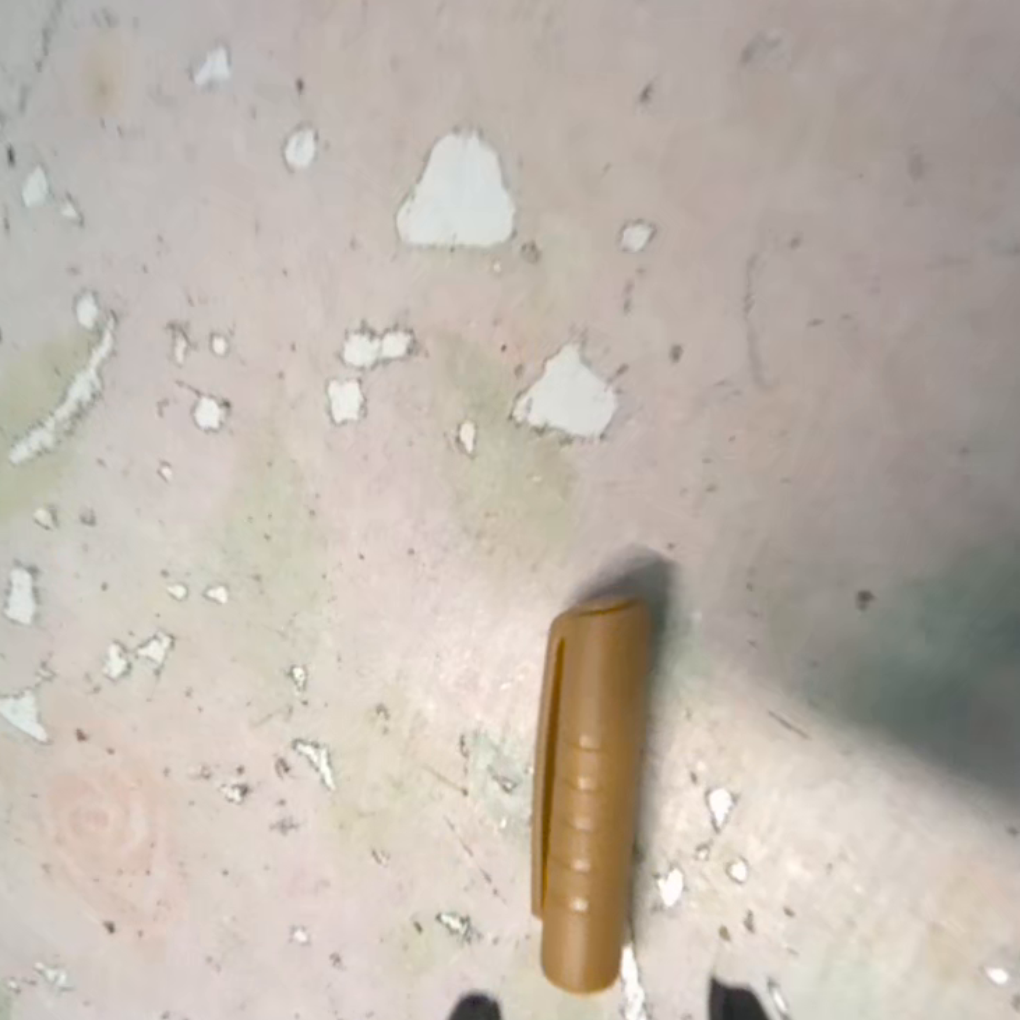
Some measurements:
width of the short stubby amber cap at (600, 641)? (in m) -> ~0.016 meters
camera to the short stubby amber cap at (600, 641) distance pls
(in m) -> ~0.139 meters
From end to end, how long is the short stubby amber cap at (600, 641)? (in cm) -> ~5.7 centimeters
